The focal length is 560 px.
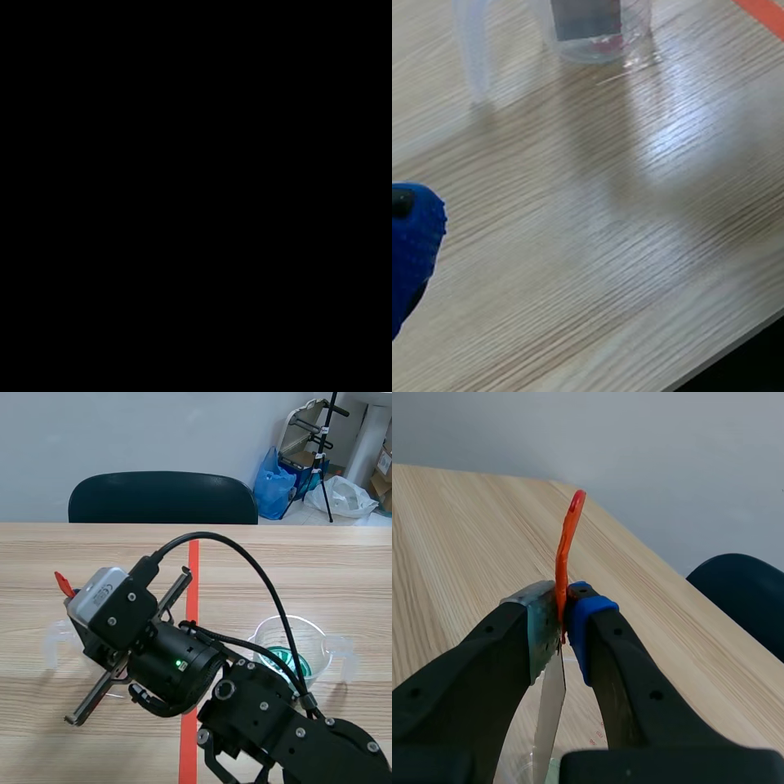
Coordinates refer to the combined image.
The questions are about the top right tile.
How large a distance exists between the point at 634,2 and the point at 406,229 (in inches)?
10.58

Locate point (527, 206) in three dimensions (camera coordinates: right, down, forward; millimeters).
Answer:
(-35, 6, 323)

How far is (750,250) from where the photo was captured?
290 mm

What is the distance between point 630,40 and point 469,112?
11.5cm

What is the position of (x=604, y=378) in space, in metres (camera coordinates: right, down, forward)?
(0.008, 0.087, 0.269)

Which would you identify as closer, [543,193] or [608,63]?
[543,193]

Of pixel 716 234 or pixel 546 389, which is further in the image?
pixel 716 234

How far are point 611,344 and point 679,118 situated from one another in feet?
0.468

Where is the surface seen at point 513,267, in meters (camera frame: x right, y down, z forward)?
(-0.040, 0.039, 0.305)

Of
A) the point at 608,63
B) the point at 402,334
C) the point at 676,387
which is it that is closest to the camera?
the point at 676,387

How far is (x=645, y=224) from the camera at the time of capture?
0.306 m

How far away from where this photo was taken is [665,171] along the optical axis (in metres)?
0.321

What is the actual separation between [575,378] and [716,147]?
152 mm

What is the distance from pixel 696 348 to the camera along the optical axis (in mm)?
269

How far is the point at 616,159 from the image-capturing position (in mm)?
330

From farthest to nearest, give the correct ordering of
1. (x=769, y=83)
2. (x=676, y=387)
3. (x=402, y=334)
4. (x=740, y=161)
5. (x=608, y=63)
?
(x=608, y=63) > (x=769, y=83) > (x=740, y=161) > (x=402, y=334) > (x=676, y=387)

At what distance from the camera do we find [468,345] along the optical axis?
287 mm

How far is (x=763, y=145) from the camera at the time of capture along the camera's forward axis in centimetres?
32.0

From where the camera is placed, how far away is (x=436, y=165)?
349mm

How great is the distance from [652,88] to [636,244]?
0.109 meters

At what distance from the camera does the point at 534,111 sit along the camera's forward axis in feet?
1.177

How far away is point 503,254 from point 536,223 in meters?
0.025

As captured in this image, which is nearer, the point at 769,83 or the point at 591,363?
the point at 591,363
